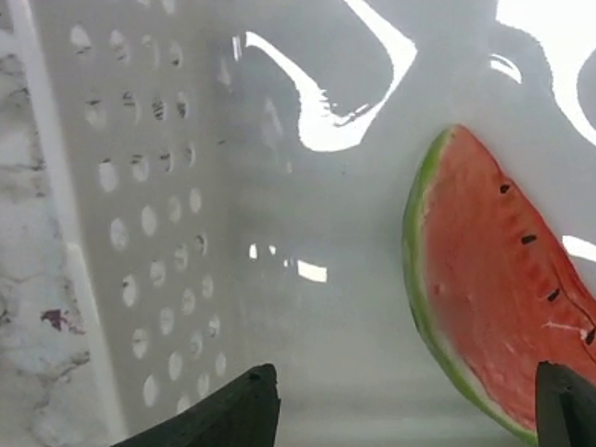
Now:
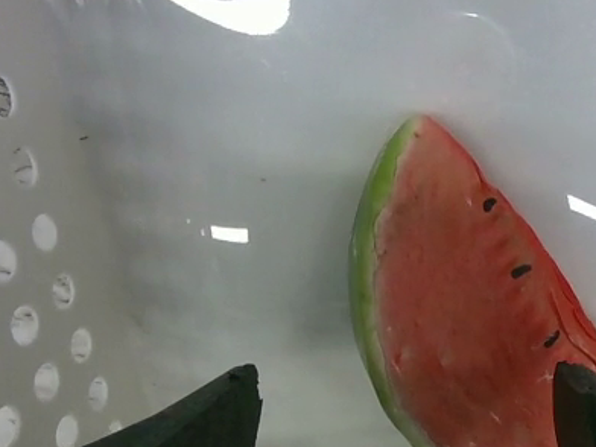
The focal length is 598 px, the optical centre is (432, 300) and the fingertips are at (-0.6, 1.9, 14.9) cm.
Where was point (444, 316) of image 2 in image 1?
[470, 265]
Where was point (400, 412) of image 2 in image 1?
[438, 332]
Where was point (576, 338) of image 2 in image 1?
[573, 295]
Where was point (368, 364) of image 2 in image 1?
[413, 294]
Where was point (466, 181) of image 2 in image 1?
[487, 171]
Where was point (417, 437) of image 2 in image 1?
[449, 354]
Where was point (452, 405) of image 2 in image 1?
[476, 333]
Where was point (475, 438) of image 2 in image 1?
[493, 361]
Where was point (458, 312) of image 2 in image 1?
[481, 265]
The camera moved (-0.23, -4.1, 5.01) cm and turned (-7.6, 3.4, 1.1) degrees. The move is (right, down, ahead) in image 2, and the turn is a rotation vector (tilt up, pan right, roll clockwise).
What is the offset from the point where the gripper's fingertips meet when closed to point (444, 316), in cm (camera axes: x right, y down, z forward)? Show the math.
Match in image 1: (470, 265)
Lens distortion: small
With the camera's turn undone = (470, 265) rotated by (7.6, -3.4, -1.1) degrees = (433, 184)
Disparity in y = 184 - 316 = -132 px
Pixels from centre = 184 - 300 = -116 px
Depth = (focal length * move down - pixels from centre * move ahead) / disparity = (598 * (-4.1) - (-116) * 5.01) / (-132) = (-2451.8 - (-581.16)) / (-132) = -1870.64 / (-132) = 14.2 cm
Right of the camera = (x - centre x) * depth / focal length = (444 - 432) * 14.2 / 598 = 0.3 cm
Down from the camera = (y - centre y) * depth / focal length = (316 - 300) * 14.2 / 598 = 0.4 cm
Offset = (right, down, depth) - fingertips = (0.3, 0.4, 14.2) - (-0.6, 1.9, 14.9) = (0.9, -1.5, -0.7) cm
Is that point where the fingertips would close? maybe
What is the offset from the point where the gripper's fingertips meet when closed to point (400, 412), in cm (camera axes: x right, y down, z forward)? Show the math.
Match in image 1: (438, 332)
Lens distortion: small
With the camera's turn undone = (438, 332) rotated by (7.6, -3.4, -1.1) degrees = (402, 253)
Disparity in y = 253 - 412 = -159 px
Pixels from centre = 253 - 300 = -47 px
Depth = (focal length * move down - pixels from centre * move ahead) / disparity = (598 * (-4.1) - (-47) * 5.01) / (-159) = (-2451.8 - (-235.47)) / (-159) = -2216.33 / (-159) = 13.9 cm
Right of the camera = (x - centre x) * depth / focal length = (400 - 432) * 13.9 / 598 = -0.7 cm
Down from the camera = (y - centre y) * depth / focal length = (412 - 300) * 13.9 / 598 = 2.6 cm
Offset = (right, down, depth) - fingertips = (-0.7, 2.6, 13.9) - (-0.6, 1.9, 14.9) = (-0.1, 0.7, -1.0) cm
Is that point where the fingertips would close? yes
